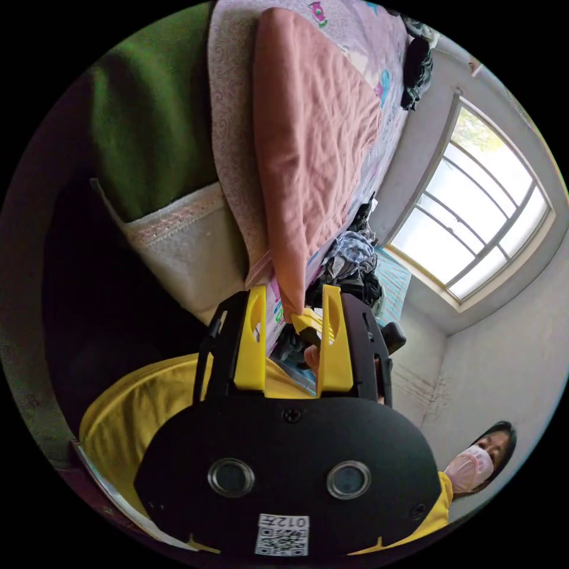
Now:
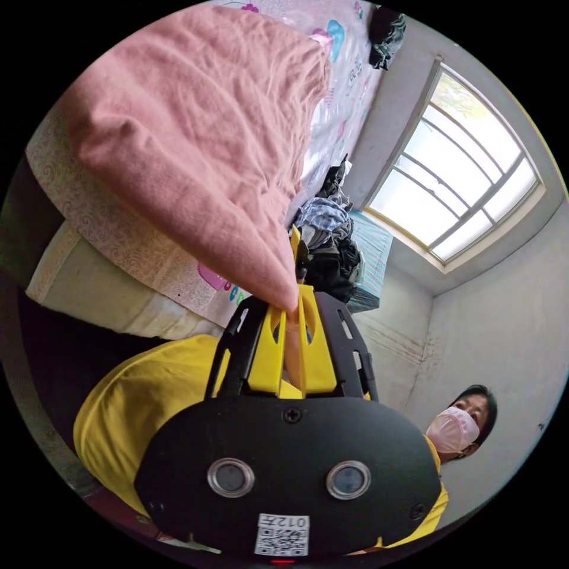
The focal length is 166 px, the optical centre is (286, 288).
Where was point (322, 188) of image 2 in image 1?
[353, 223]
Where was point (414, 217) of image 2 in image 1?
[432, 255]
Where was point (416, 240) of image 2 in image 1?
[434, 279]
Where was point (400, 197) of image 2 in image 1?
[421, 235]
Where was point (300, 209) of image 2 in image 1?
[335, 240]
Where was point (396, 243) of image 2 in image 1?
[414, 281]
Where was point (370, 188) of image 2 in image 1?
[392, 225]
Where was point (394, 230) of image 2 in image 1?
[413, 268]
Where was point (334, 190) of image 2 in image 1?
[363, 226]
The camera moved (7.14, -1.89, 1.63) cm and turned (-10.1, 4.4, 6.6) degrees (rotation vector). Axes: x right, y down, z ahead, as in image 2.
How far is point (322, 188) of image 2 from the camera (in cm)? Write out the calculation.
In image 1: (353, 223)
Lens distortion: too large to triangulate
Estimated depth ≈ 84.1 cm
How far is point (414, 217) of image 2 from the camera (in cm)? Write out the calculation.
In image 1: (432, 255)
Lens distortion: too large to triangulate
Estimated depth ≈ 181.2 cm
